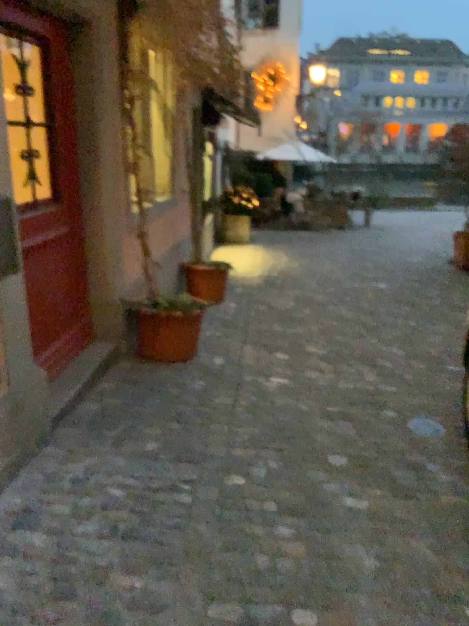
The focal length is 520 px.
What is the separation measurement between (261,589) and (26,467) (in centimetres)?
113

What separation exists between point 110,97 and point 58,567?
2568mm

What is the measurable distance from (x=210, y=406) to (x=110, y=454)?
2.30 feet

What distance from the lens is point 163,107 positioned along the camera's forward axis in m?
4.59

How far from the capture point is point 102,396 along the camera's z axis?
292 cm

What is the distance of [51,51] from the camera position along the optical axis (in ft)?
9.04

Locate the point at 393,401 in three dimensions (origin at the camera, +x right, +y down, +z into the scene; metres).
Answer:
(0.93, 0.55, 3.05)

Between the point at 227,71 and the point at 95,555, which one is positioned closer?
the point at 95,555

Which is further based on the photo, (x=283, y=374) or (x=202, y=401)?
(x=283, y=374)

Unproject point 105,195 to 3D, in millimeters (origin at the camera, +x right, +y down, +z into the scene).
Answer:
(-801, -688, 3262)

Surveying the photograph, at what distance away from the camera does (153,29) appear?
11.1 ft

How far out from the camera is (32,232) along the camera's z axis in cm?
260

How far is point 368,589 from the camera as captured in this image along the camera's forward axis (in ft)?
5.31

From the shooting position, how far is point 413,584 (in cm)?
165

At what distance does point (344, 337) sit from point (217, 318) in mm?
1128

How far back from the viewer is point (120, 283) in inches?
138

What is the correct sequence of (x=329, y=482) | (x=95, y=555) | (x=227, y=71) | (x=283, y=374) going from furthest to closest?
(x=227, y=71) > (x=283, y=374) > (x=329, y=482) > (x=95, y=555)

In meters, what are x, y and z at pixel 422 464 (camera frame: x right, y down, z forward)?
(0.85, 0.71, 2.36)

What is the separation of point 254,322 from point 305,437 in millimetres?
2076

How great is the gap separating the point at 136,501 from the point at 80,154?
208 centimetres

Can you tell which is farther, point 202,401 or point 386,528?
point 202,401

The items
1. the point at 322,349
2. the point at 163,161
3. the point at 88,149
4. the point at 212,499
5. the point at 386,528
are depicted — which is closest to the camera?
the point at 386,528

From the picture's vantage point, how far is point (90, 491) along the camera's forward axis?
205 cm
